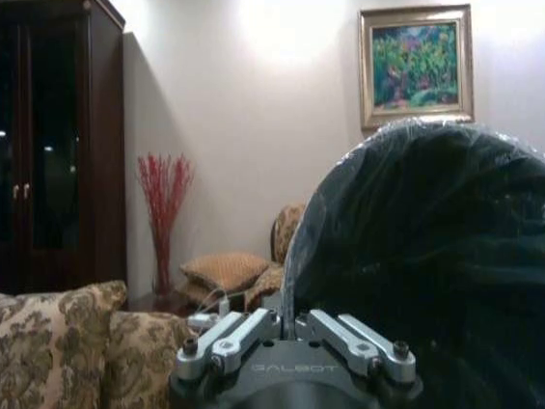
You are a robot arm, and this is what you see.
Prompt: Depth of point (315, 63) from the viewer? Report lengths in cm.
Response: Looks like 236.5 centimeters.

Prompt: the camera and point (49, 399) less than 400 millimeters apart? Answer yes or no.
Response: No.

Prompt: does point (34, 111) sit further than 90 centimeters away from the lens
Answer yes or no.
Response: Yes.

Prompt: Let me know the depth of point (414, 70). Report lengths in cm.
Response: It's 231.1 centimeters away.

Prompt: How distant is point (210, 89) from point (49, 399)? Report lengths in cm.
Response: I get 194.6 centimeters.

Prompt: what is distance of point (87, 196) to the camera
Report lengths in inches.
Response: Maybe 78.9 inches.

